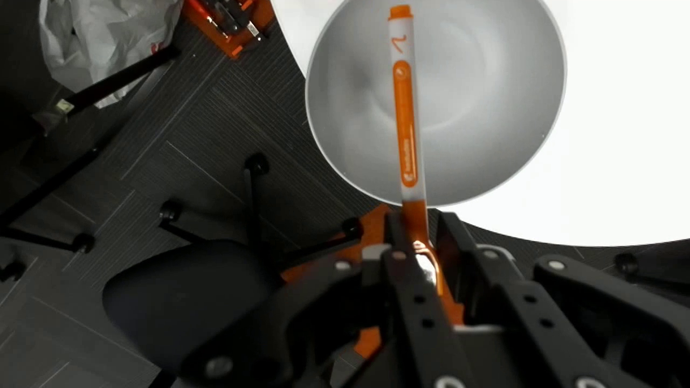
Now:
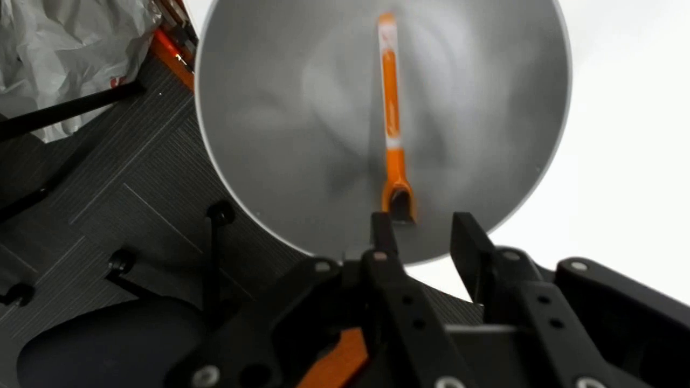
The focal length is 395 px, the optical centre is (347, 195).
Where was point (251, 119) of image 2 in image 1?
[337, 109]
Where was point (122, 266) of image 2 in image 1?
[171, 215]
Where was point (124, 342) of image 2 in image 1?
[192, 278]
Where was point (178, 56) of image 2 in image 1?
[209, 18]
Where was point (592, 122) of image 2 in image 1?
[587, 95]
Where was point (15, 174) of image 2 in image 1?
[68, 137]
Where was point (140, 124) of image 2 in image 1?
[178, 85]
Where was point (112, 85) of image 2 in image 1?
[152, 51]
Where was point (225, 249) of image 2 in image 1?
[261, 197]
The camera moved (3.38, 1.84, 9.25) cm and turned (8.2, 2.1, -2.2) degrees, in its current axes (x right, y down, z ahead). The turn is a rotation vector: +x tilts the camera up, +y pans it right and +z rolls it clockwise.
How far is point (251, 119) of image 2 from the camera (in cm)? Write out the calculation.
Same point in image 1: (337, 109)
Lens distortion: small
Without the rotation = (337, 109) rotated by (-8.2, -2.1, 2.2) degrees = (325, 166)
Parallax in x = 325 − 251 = 74 px
Pixels from centre = 325 − 347 = -22 px
Depth = (focal length × move right − pixels from centre × move ahead) ÷ parallax = (395 × 3.38 − (-22) × 9.25) ÷ 74 = (1335.1 − (-203.5)) ÷ 74 = 1538.6 ÷ 74 = 20.8 cm
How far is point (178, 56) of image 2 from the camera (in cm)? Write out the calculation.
Same point in image 1: (209, 18)
Lens distortion: small
Without the rotation = (209, 18) rotated by (-8.2, -2.1, 2.2) degrees = (206, 75)
Parallax in x = 206 − 178 = 28 px
Pixels from centre = 206 − 347 = -141 px
Depth = (focal length × move right − pixels from centre × move ahead) ÷ parallax = (395 × 3.38 − (-141) × 9.25) ÷ 28 = (1335.1 − (-1304.25)) ÷ 28 = 2639.35 ÷ 28 = 94.3 cm
